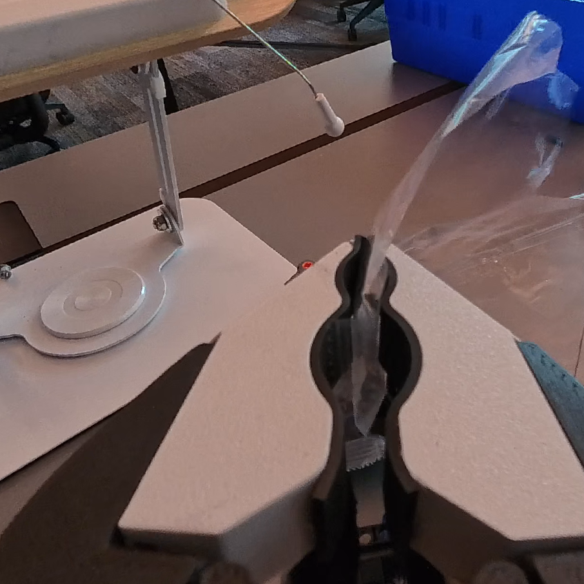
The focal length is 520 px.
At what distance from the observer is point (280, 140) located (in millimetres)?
506

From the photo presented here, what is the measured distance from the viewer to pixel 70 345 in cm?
32.6

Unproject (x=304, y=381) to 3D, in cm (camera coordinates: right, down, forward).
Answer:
(0.3, 1.5, 8.7)

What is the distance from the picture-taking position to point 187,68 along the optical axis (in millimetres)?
2890

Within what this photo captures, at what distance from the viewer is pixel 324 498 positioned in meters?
0.070

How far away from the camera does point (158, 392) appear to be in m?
0.088

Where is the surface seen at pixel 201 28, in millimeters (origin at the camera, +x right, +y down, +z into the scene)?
(-38, -122, 252)

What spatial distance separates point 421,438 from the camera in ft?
0.242

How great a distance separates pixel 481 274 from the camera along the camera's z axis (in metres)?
0.327

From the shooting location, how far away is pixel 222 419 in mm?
82

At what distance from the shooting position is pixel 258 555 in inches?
2.67

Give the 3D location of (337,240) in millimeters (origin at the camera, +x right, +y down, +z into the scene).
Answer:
(38, -37, 374)
